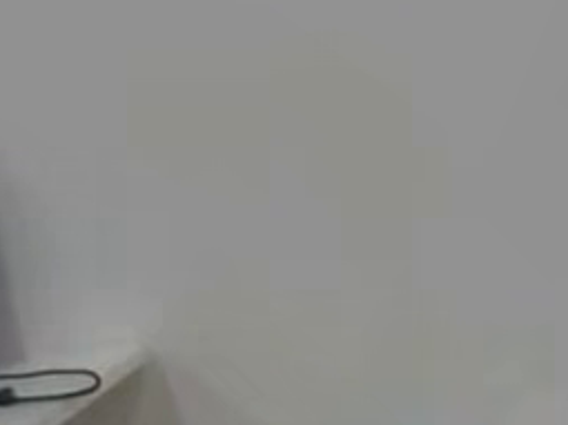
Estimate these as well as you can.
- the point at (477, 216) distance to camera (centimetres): 71.3
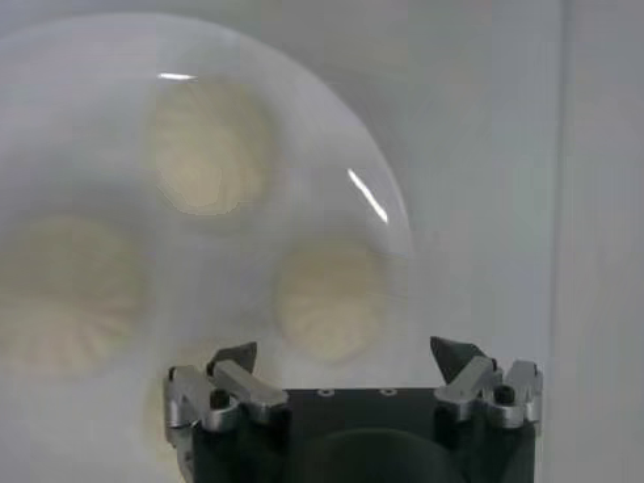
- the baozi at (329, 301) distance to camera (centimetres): 30.4
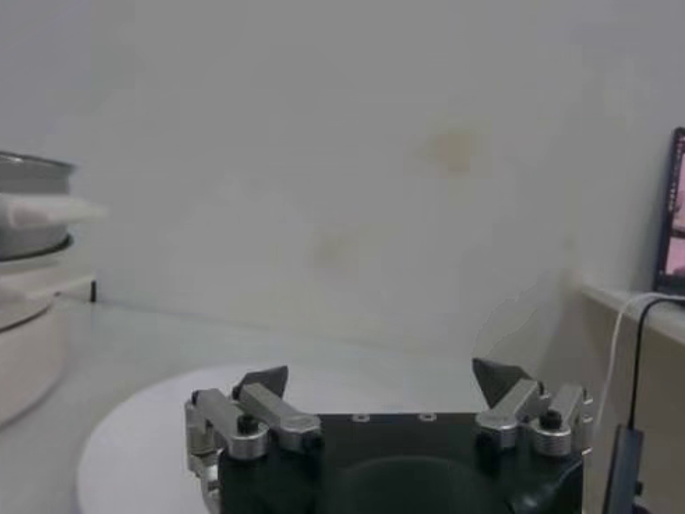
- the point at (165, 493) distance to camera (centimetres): 34.0
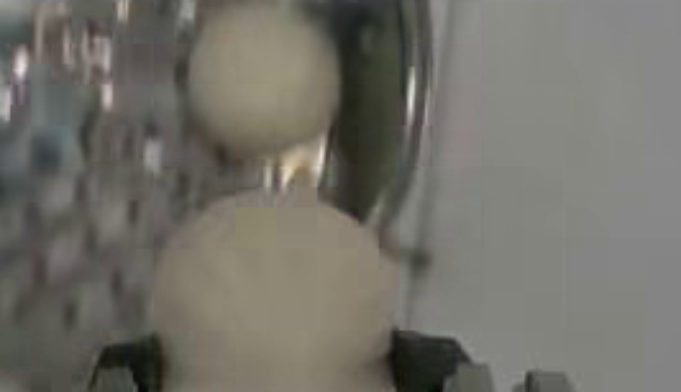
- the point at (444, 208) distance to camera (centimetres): 66.5
